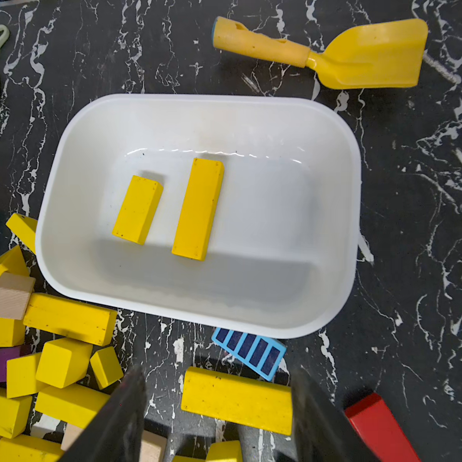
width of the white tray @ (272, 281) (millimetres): 162
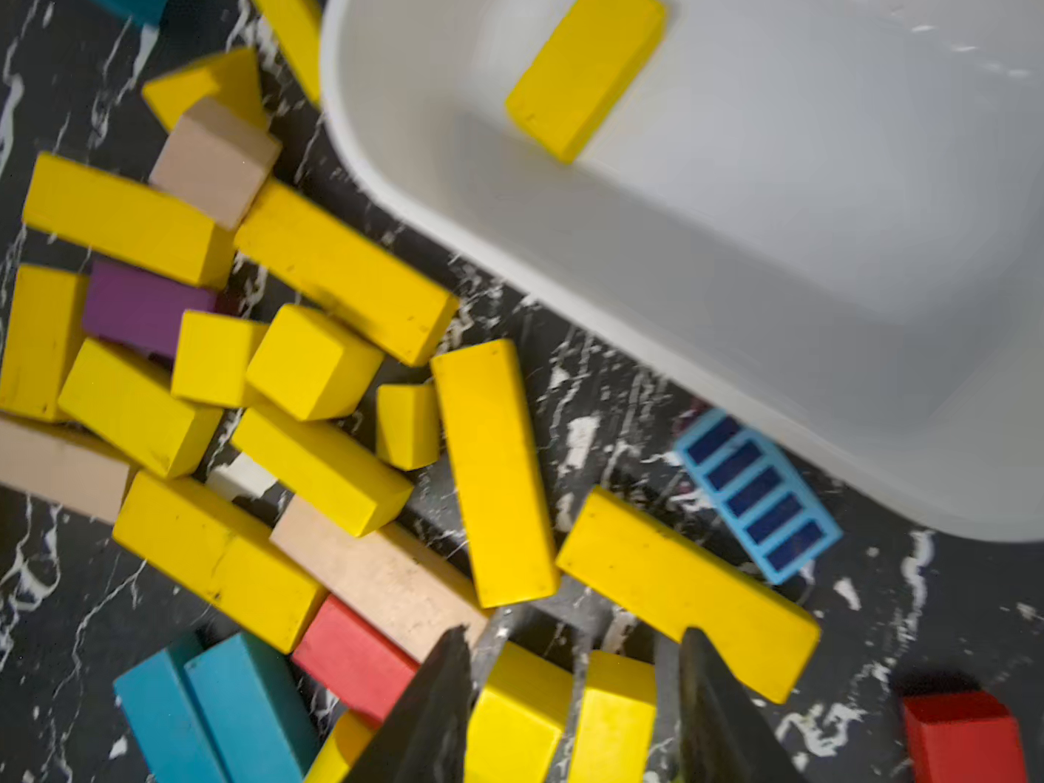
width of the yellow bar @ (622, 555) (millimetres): 32
